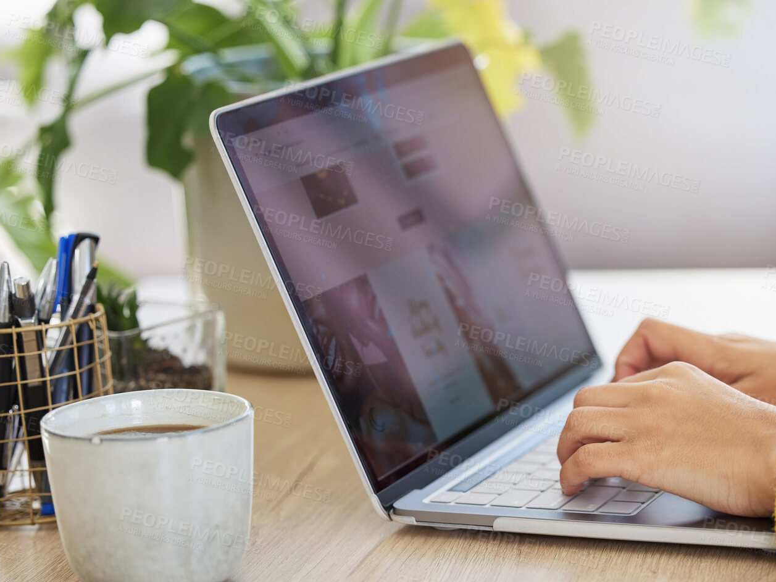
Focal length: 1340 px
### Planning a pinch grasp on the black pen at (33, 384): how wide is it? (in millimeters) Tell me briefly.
11 millimeters or so.

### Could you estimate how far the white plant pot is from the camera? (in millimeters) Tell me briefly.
Looks like 840 millimeters.

